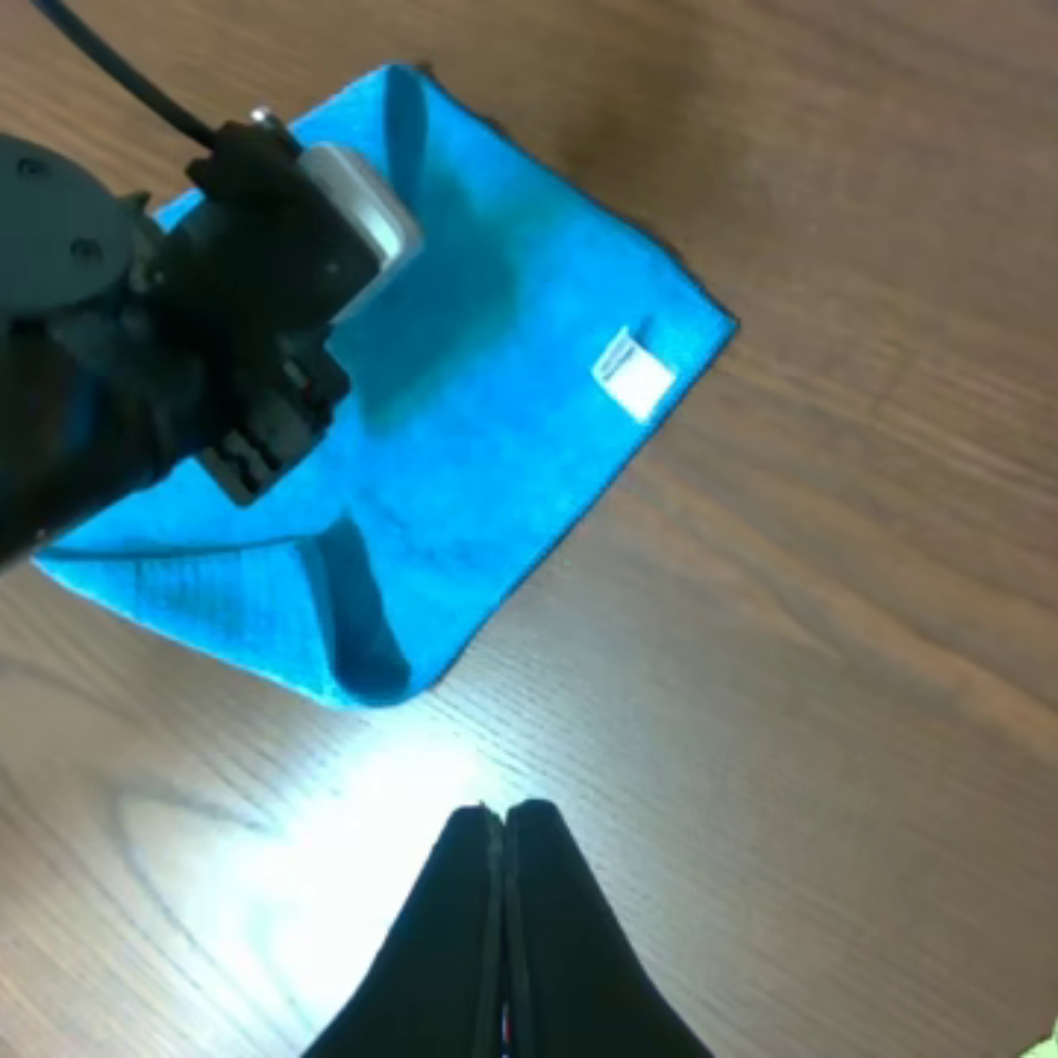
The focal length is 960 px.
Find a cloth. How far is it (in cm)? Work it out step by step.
Position in the image: (333, 586)
Edge pixels: (205, 652), (553, 174)
Size in the image = √((553 − 205)² + (652 − 174)²) = 591 px
Actual size ≈ 24.7 cm
Depth = focal length × actual size / size in the image = 960 × 24.7 / 591 = 40.1 cm
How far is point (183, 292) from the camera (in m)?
0.303
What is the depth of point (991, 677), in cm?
32.2
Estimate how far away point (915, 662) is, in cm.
33.0
